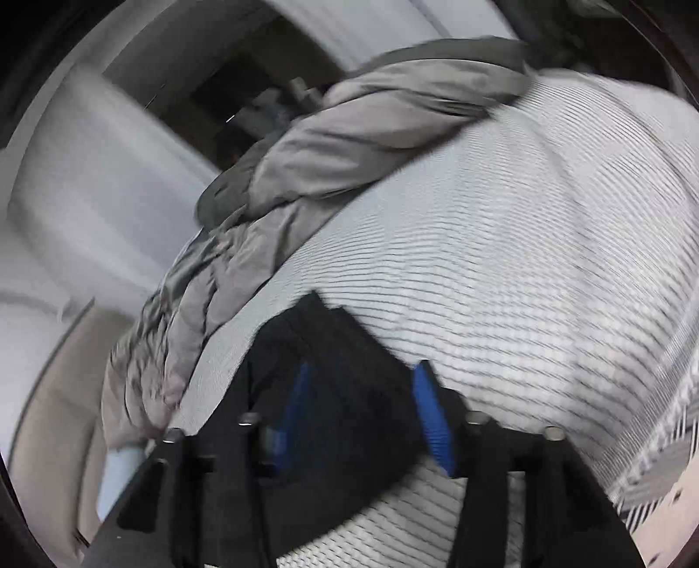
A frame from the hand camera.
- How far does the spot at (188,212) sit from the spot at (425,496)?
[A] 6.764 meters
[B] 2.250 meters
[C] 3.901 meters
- B
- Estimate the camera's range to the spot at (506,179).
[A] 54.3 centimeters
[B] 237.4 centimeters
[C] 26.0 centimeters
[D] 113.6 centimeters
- C
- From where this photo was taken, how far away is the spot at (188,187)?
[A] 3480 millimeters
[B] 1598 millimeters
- B
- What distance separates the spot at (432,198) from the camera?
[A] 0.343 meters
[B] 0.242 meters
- A
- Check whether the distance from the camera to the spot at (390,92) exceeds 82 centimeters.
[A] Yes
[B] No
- B
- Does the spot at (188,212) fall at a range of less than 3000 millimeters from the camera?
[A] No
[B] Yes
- B
